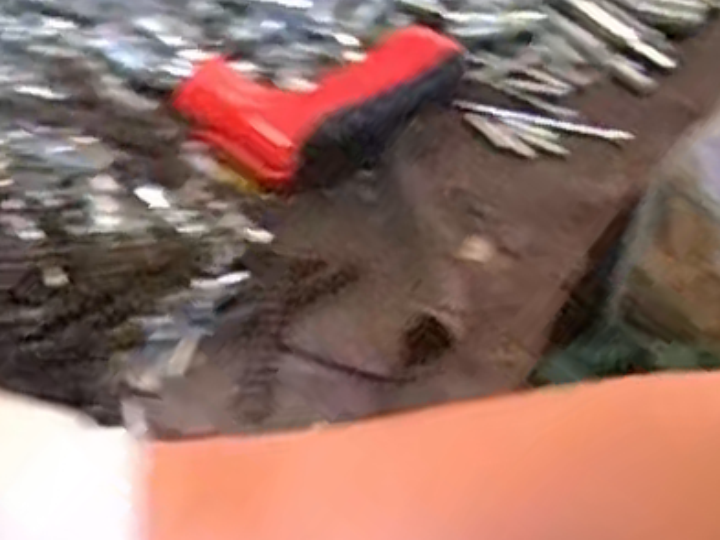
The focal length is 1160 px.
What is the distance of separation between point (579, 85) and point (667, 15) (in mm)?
77

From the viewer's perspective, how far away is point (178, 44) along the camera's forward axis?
1.873 feet

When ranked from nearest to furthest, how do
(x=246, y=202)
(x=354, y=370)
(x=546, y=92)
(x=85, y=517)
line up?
1. (x=85, y=517)
2. (x=354, y=370)
3. (x=246, y=202)
4. (x=546, y=92)

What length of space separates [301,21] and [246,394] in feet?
0.74

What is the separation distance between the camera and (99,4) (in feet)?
1.92

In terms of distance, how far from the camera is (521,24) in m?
0.63

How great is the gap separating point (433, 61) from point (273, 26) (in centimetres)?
9.9

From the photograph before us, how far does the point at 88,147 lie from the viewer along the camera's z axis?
1.686ft

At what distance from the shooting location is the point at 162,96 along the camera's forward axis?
1.788 ft

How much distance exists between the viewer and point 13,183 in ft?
1.61

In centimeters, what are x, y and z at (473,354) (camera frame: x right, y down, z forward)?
(4.7, 3.5, 49.1)

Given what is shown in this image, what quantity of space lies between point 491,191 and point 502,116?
5.9 centimetres

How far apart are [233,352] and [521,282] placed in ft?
0.43

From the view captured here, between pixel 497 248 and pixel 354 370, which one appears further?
pixel 497 248

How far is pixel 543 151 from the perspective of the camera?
23.00 inches

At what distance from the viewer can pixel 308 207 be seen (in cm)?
53.9

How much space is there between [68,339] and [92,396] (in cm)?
2.5

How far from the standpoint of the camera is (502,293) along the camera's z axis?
51.2cm

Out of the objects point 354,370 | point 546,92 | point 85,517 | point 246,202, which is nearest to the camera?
point 85,517

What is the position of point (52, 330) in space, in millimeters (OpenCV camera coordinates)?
(-124, 24, 460)

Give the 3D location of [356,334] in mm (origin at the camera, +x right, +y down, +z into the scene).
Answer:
(-2, 26, 486)

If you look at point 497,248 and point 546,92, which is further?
point 546,92

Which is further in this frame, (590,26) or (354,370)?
(590,26)
